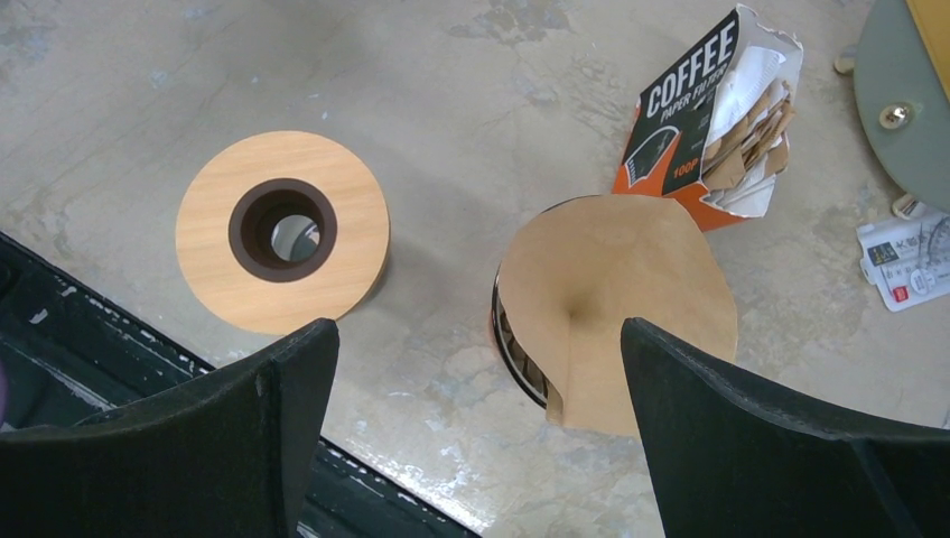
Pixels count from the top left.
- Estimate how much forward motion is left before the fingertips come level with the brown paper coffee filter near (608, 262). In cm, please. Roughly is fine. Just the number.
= 9
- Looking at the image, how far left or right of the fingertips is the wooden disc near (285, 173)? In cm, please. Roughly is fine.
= left 11
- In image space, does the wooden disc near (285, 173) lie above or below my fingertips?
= above
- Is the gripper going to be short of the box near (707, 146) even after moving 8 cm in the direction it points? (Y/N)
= Y
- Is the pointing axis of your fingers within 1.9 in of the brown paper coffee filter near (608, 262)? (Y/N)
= N
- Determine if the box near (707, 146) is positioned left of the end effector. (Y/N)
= N
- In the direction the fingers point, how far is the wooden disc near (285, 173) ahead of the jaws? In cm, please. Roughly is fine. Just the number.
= 14
